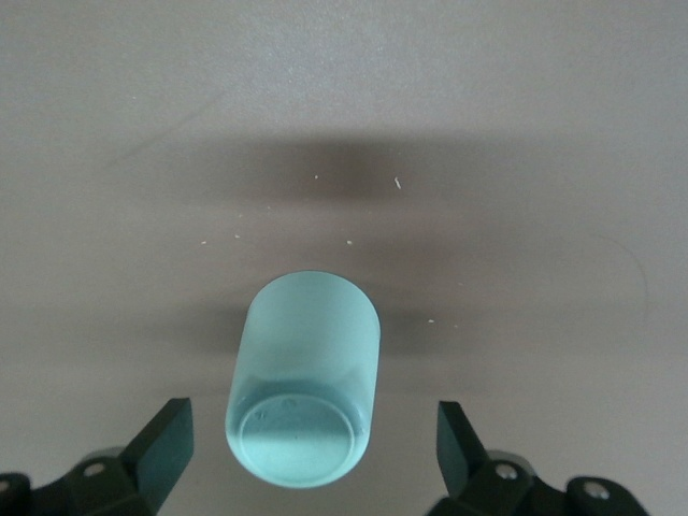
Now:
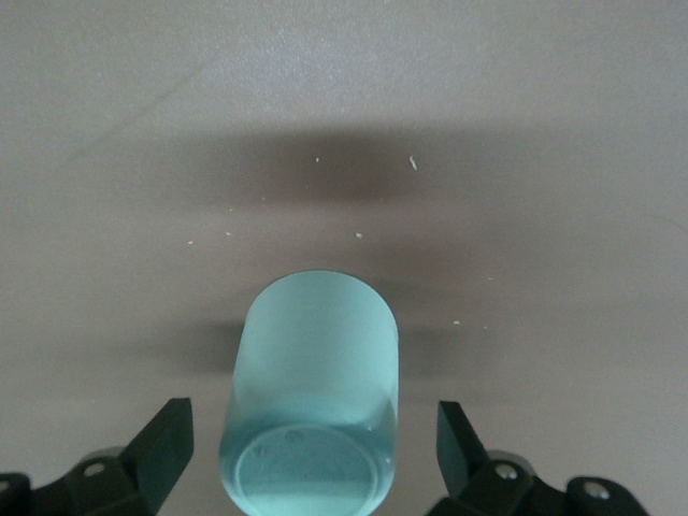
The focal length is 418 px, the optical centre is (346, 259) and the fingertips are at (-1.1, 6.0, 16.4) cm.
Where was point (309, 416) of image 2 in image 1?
[302, 389]
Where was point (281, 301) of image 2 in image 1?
[280, 297]
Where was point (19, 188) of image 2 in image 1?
[59, 190]
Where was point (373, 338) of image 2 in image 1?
[358, 330]
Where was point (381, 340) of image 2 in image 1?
[365, 332]
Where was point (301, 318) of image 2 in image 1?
[298, 312]
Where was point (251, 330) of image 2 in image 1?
[252, 320]
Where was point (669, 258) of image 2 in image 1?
[613, 271]
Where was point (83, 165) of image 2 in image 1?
[115, 172]
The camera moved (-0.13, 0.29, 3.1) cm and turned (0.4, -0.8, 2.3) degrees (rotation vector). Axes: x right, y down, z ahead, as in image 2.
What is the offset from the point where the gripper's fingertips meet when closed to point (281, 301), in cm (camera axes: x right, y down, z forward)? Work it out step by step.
Same point in image 1: (280, 297)
Lens distortion: small
With the camera's turn undone = (280, 297) rotated by (-0.4, 0.8, -2.3) degrees = (288, 302)
Parallax in x = 288 - 281 = 7 px, too small to triangulate
Depth by eye ~ 17.9 cm
Right of the camera = (x - centre x) * depth / focal length = (281 - 346) * 17.9 / 418 = -2.8 cm
Down from the camera = (y - centre y) * depth / focal length = (301 - 259) * 17.9 / 418 = 1.8 cm
Offset = (right, down, depth) - fingertips = (-2.8, 1.8, 17.9) - (-1.1, 6.0, 16.4) = (-1.7, -4.2, 1.5) cm
Between the fingers? no
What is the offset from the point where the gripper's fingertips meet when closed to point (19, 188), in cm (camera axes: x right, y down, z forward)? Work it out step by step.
Same point in image 1: (59, 190)
Lens distortion: small
With the camera's turn undone = (59, 190) rotated by (-0.4, 0.8, -2.3) degrees = (65, 205)
Parallax in x = 65 - 19 = 46 px
Pixels from centre = 65 - 346 = -281 px
Depth = (focal length * move right - pixels from centre * move ahead) / parallax = (418 * (-0.13) - (-281) * 3.1) / 46 = (-54.34 - (-871.1)) / 46 = 816.76 / 46 = 17.8 cm
Right of the camera ~ -14.1 cm
Down from the camera ~ -3.1 cm
Offset = (right, down, depth) - fingertips = (-14.1, -3.1, 17.8) - (-1.1, 6.0, 16.4) = (-13.0, -9.1, 1.4) cm
Between the fingers? no
